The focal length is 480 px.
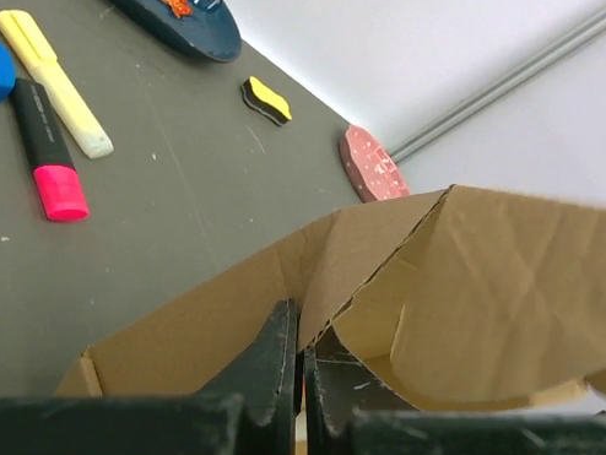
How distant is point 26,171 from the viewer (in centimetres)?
30.1

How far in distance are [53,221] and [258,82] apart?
1.204ft

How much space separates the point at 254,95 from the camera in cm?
58.3

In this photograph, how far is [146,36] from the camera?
49.1 centimetres

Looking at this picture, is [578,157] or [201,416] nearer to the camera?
[201,416]

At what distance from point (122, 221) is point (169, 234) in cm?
4.1

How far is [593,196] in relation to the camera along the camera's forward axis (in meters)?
0.775

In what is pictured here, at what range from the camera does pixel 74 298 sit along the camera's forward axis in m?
0.282

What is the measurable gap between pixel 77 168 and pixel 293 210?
26.0 cm

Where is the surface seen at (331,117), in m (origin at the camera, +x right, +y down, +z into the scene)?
(0.048, -0.184, 0.817)

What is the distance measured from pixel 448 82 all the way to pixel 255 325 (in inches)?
33.89

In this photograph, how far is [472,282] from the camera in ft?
0.349

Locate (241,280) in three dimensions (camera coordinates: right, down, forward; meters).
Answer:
(-0.020, 0.017, 0.153)

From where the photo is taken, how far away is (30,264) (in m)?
0.272

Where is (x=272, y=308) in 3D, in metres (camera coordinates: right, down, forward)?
(-0.009, 0.025, 0.147)

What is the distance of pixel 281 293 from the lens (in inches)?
5.67

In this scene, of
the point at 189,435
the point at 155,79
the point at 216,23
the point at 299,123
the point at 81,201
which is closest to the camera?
the point at 189,435

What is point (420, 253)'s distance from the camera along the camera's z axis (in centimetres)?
11.5

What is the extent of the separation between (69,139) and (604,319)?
0.344 m

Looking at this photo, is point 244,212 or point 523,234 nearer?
point 523,234

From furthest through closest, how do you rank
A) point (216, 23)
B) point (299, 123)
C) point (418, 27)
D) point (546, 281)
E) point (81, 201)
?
point (418, 27)
point (299, 123)
point (216, 23)
point (81, 201)
point (546, 281)

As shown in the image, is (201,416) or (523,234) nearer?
(201,416)

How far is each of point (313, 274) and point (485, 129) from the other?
896 mm
